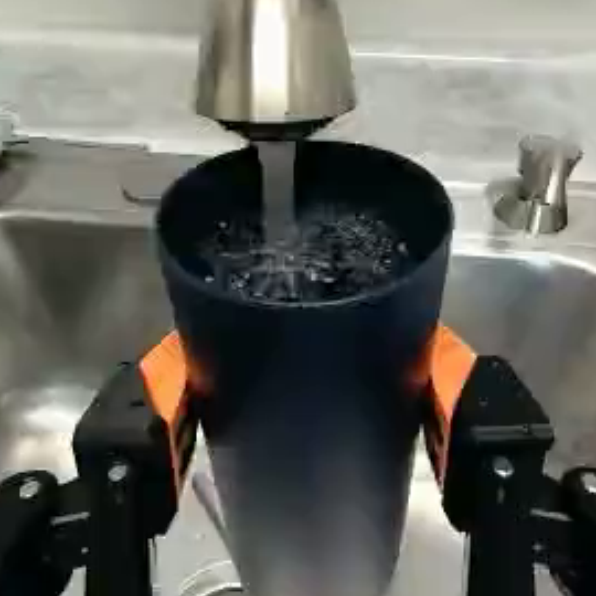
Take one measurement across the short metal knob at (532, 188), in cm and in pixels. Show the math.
True span ≈ 7.0 cm
Edge pixels: (523, 231), (544, 136)
Span in the image = √((544 - 523)² + (231 - 136)²) = 97 px
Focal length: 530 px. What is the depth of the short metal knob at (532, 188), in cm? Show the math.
Distance = focal length × true span / span in the image = 530 × 7.0 / 97 = 38.2 cm
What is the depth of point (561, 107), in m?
0.43
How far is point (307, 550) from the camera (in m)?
0.15
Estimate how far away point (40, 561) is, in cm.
11.2
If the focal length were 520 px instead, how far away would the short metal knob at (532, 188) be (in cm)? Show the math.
Distance = focal length × true span / span in the image = 520 × 7.0 / 97 = 37.5 cm
